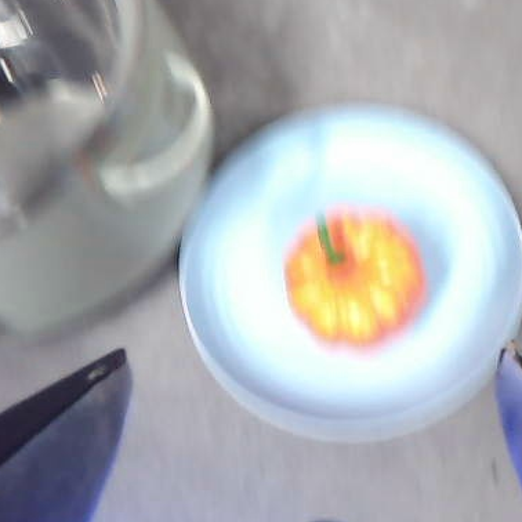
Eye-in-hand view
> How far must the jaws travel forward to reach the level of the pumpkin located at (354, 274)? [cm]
approximately 18.2 cm
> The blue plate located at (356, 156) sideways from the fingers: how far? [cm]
right: 2.8 cm
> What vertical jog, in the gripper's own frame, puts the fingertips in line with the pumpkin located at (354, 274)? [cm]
down: 5.9 cm
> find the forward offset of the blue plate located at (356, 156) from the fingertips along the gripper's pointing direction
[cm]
approximately 28.1 cm
